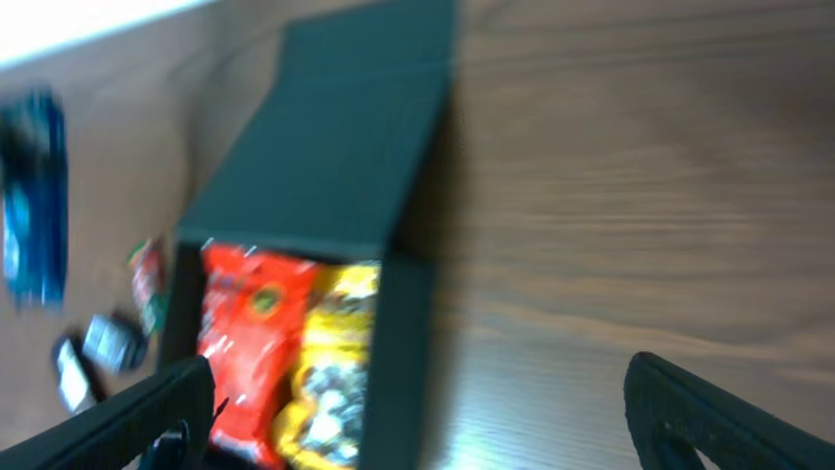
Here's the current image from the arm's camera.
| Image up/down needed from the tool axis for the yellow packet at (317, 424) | Down. |
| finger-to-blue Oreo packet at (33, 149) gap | 415mm. |
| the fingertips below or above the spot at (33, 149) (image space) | Below. |
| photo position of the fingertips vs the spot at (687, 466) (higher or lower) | Higher. |
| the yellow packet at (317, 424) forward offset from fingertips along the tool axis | 149mm. |
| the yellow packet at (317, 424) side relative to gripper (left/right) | Left. |
